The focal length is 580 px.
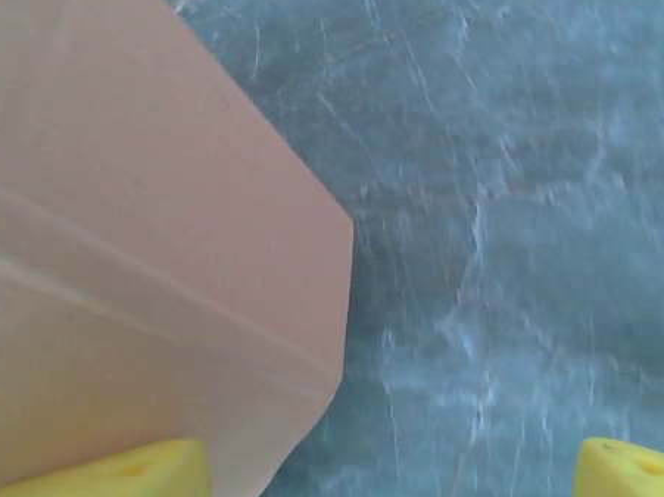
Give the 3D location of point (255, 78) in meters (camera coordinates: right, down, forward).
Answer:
(-0.028, -0.064, 0.219)

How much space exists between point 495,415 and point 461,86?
10.2 cm

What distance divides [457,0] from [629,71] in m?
0.062

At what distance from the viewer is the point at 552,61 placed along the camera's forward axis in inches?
6.65

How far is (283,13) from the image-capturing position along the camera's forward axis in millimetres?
219

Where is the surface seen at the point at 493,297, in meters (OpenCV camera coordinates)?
(0.047, 0.014, 0.164)

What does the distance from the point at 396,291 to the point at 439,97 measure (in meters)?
0.064

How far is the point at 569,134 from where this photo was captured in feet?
0.533

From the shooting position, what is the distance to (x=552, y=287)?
15.7 centimetres

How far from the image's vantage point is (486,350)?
0.162m

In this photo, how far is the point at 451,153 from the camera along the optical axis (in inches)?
7.02

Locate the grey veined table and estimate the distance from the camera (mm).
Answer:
(574, 165), 160 mm

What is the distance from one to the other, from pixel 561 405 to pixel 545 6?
12.0 centimetres

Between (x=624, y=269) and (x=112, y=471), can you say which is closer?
(x=112, y=471)

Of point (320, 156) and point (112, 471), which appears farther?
point (320, 156)

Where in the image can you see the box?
(90, 194)

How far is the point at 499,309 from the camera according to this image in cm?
16.3

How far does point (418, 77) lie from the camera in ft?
0.618

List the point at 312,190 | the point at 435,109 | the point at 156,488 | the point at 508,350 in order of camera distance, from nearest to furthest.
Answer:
1. the point at 156,488
2. the point at 312,190
3. the point at 508,350
4. the point at 435,109
